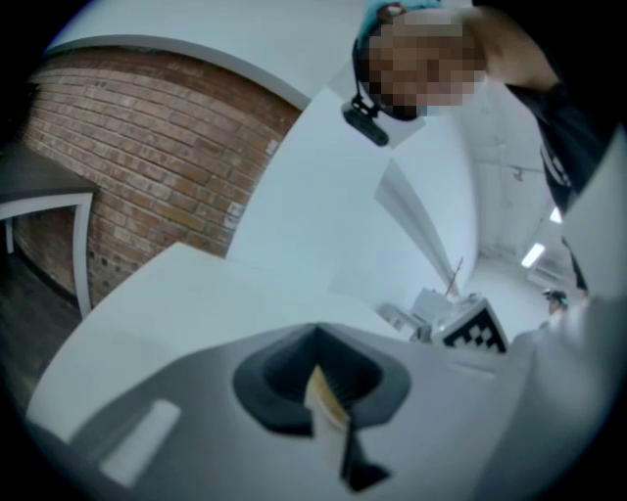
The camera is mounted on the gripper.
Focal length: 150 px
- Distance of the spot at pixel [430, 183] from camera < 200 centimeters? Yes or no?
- Yes.
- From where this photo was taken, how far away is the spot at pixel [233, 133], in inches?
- 17.8 inches.
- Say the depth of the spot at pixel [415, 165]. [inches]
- 27.5 inches.
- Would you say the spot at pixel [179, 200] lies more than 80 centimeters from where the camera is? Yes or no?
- No.
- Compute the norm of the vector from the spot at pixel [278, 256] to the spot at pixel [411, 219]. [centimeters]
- 110.1 centimeters.
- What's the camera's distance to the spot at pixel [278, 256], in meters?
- 0.485 meters.
